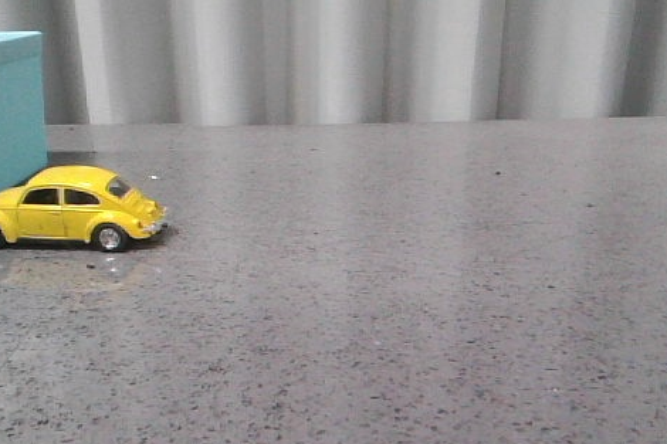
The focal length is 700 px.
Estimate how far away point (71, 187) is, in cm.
37.9
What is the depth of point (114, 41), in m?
0.70
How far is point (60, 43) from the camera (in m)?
0.79
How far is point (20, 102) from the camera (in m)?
0.51
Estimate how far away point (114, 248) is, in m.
0.38
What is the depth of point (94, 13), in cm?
69.0
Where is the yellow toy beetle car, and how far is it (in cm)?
(95, 204), 37.9 cm
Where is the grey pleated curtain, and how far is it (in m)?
(127, 37), 0.714 m
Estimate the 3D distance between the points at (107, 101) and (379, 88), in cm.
30.0
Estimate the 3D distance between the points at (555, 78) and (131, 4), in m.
0.45
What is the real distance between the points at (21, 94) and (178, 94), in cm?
30.9
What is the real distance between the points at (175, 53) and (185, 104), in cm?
5.6
